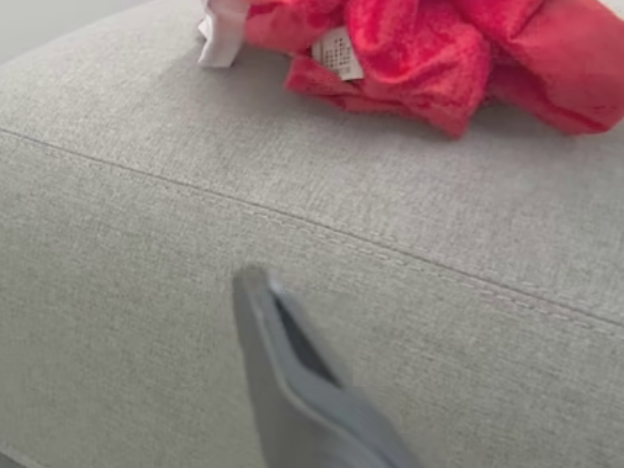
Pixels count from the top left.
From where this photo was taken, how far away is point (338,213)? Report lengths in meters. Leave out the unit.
0.325
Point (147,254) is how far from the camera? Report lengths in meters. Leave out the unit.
0.337
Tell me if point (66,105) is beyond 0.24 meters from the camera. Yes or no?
Yes.
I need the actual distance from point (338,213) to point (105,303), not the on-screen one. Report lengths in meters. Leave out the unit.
0.124
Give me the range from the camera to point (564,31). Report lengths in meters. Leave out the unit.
0.347
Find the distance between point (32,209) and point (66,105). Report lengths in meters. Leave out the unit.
0.064
